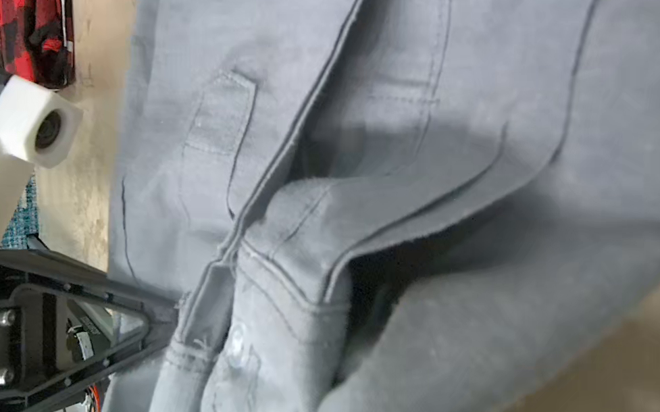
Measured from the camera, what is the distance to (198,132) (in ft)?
0.66

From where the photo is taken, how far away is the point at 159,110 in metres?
0.23

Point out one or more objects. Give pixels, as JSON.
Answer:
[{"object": "buttoned cuff", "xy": [232, 346]}]

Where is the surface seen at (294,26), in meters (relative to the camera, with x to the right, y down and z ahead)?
(-0.013, -0.061, 0.161)

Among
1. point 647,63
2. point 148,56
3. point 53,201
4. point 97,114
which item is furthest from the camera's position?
point 53,201

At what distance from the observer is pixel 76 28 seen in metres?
0.40

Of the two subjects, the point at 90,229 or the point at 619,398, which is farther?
the point at 90,229

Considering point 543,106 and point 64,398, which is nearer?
point 543,106

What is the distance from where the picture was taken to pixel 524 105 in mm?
102

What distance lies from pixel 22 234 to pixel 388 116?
2.342 ft

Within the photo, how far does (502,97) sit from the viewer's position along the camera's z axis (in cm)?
10.6

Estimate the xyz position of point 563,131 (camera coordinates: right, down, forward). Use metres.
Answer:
(0.049, -0.015, 0.097)

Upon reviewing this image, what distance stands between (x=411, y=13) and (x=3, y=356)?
0.19 m

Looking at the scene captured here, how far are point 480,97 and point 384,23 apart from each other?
0.04 m

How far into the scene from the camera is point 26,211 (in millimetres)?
657

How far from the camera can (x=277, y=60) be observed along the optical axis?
167 mm

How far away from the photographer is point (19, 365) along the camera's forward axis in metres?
0.18

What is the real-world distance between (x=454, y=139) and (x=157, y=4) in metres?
0.20
